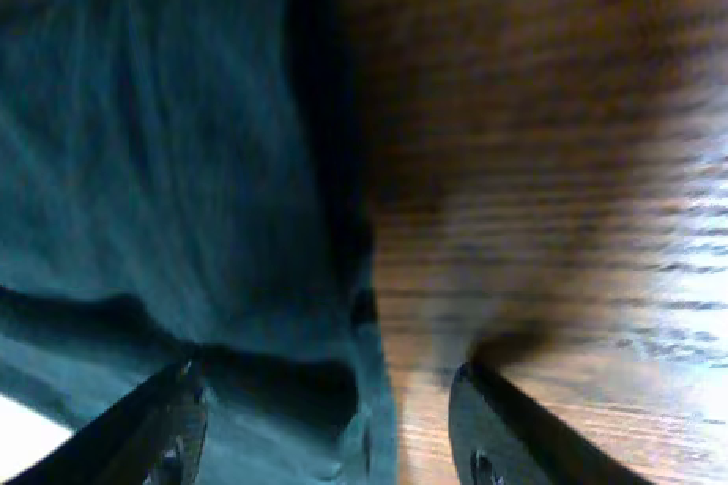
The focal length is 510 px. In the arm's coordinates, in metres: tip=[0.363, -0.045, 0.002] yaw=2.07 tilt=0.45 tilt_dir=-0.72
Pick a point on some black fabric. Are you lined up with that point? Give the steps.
Black fabric: at (98, 227)
Spot straight below the gripper: (343, 419)
Error right in the picture ~ -0.050 m
Error up in the picture ~ 0.034 m
Picture right, in the arm's axes = (cos(yaw), sin(yaw)) = (cos(2.07), sin(2.07)) = (-0.479, 0.878)
Picture up, in the arm's axes = (-sin(yaw), cos(yaw)) = (-0.878, -0.479)
Move = error right * picture right + error up * picture up = -0.050 * (-0.479, 0.878) + 0.034 * (-0.878, -0.479) = (-0.006, -0.060) m
Target = tip + move = (0.363, -0.045) + (-0.006, -0.060) = (0.357, -0.105) m
Length of the move = sqrt((-0.006)**2 + (-0.060)**2) = 0.060 m
Lined up (within 0.02 m)? 0.060 >= 0.02, so no
